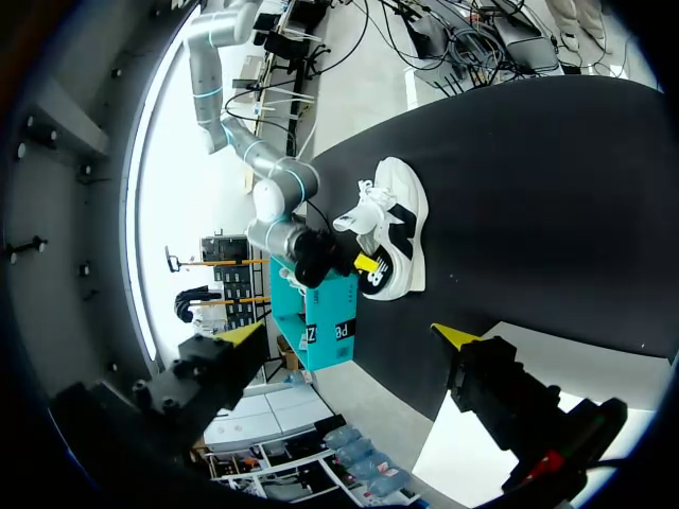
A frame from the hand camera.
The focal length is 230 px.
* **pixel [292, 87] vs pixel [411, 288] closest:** Pixel [411, 288].
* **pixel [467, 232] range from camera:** 0.3 m.
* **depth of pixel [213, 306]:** 2.8 m.
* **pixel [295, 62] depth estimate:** 2.2 m.
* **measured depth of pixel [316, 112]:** 2.6 m.
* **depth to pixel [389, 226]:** 0.4 m.
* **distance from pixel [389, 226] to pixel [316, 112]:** 2.9 m.
